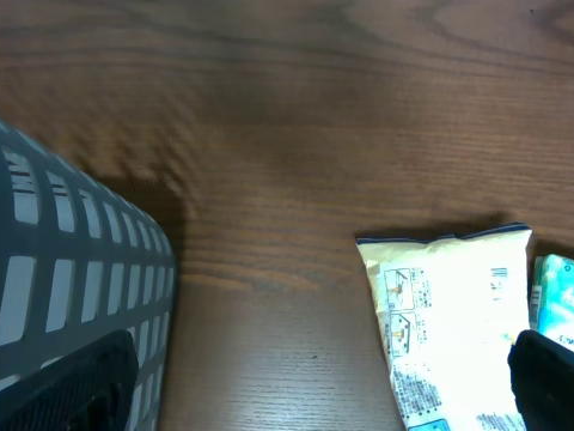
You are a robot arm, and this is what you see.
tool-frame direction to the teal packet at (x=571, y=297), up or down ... Down.
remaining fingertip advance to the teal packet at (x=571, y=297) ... 167 millimeters.
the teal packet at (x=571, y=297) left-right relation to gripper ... Right.
